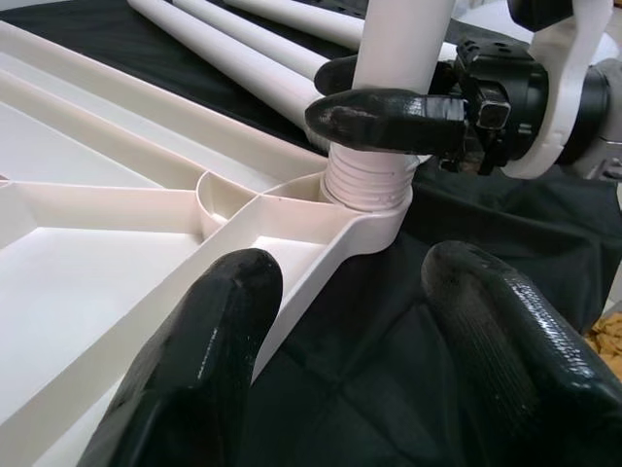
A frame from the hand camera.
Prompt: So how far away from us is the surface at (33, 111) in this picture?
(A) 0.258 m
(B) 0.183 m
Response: A

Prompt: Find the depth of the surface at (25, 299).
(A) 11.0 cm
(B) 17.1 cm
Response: B

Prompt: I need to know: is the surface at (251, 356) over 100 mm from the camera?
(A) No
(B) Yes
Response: A

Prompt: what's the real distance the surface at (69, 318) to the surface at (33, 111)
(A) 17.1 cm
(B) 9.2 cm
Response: A

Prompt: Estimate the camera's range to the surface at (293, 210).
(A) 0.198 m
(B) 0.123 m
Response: A

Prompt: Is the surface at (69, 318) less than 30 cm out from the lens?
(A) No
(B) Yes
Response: B

